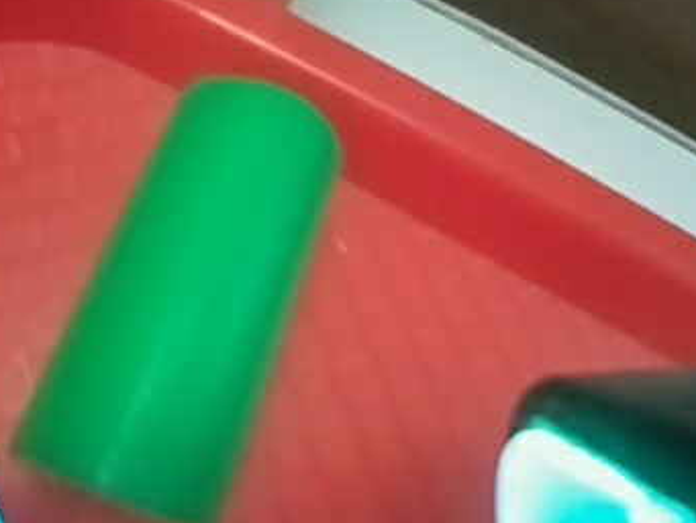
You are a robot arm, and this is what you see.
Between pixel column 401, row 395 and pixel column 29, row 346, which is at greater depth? Checking pixel column 401, row 395 against pixel column 29, row 346, the farther from the camera turns out to be pixel column 401, row 395.
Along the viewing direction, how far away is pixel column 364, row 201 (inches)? Pixel column 364, row 201 sits 6.0 inches from the camera.
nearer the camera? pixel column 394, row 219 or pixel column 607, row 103 Between pixel column 394, row 219 and pixel column 607, row 103, the lens is nearest to pixel column 394, row 219.
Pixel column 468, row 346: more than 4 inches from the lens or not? Yep.
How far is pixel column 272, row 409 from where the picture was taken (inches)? The picture puts pixel column 272, row 409 at a depth of 5.3 inches.
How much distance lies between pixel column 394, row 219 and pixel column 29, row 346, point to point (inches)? Measured in 3D, the distance from pixel column 394, row 219 to pixel column 29, row 346 is 3.2 inches.
